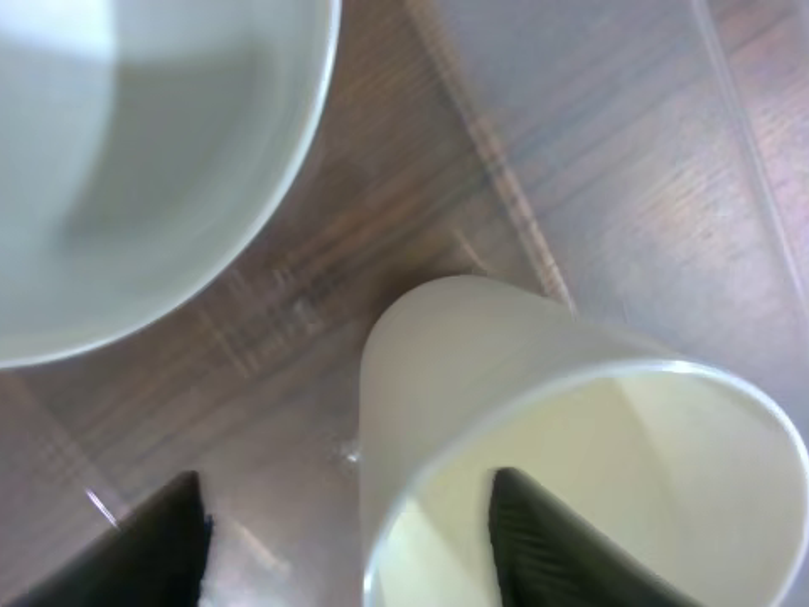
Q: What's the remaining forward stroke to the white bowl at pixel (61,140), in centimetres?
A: 5.9 cm or so.
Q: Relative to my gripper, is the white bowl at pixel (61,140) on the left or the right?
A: Hmm, left.
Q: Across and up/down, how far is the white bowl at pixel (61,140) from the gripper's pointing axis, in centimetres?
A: Shift 6.7 cm to the left and 5.1 cm up.
